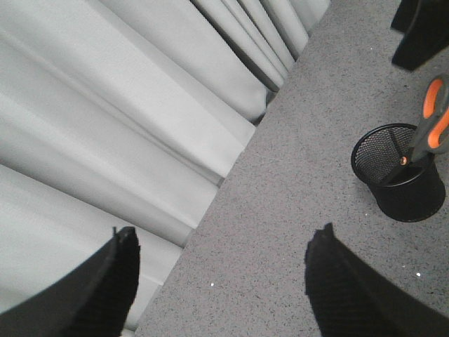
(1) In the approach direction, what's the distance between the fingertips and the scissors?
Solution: 23.6 cm
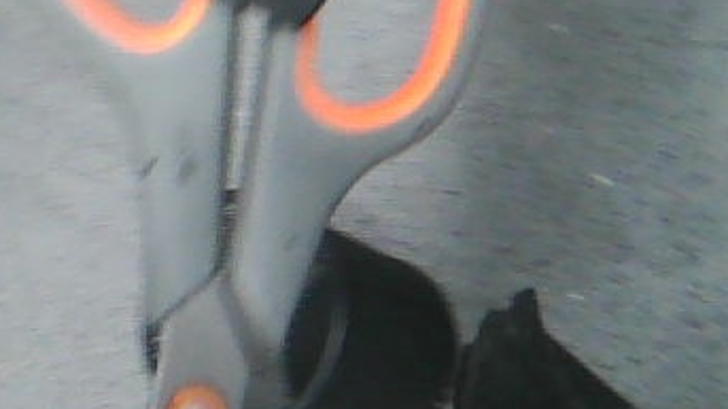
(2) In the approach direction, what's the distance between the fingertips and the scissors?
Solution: 4.0 cm
